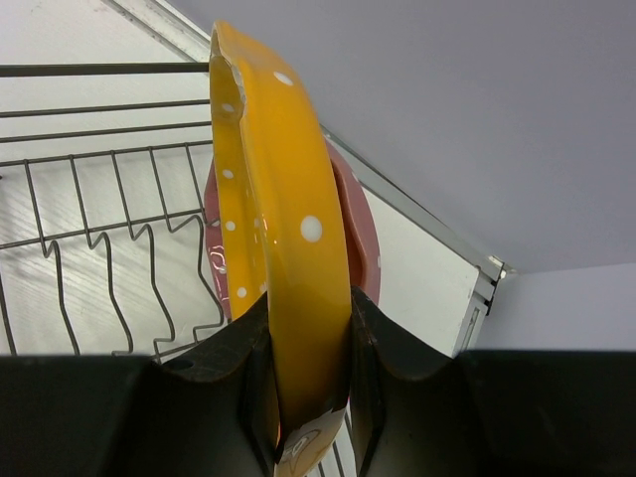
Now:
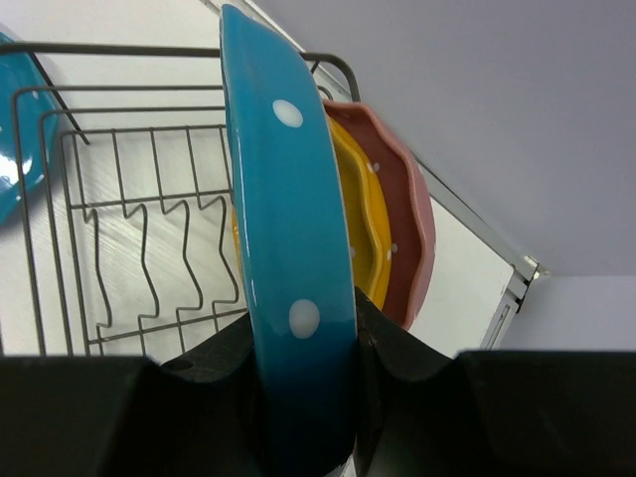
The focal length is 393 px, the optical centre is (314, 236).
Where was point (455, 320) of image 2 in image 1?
[424, 330]
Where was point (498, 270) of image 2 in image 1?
[463, 274]
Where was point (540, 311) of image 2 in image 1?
[509, 311]
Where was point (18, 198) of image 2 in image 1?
out of view
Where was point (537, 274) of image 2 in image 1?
[503, 273]
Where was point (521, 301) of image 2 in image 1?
[490, 303]
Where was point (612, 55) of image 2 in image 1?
[545, 44]
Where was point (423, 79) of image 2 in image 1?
[364, 83]
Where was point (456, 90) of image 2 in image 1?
[398, 93]
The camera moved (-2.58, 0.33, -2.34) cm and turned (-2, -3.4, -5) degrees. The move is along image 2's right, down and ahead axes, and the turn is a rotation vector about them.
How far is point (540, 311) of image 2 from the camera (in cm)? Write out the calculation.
Match in image 1: (509, 311)
Lens distortion: small
Corrected for the turn = (509, 311) rotated by (2, 3.4, 5) degrees = (530, 317)
Disparity in x = 530 - 540 = -10 px
Pixels from centre = 530 - 314 = 216 px
Depth = (focal length * move right - pixels from centre * move ahead) / disparity = (393 * (-2.58) - 216 * (-2.34)) / (-10) = (-1013.94 - (-505.44)) / (-10) = -508.5 / (-10) = 50.9 cm
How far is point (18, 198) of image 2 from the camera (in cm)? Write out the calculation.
Match in image 1: out of view, so can't triangulate
Depth by eye: about 30.9 cm
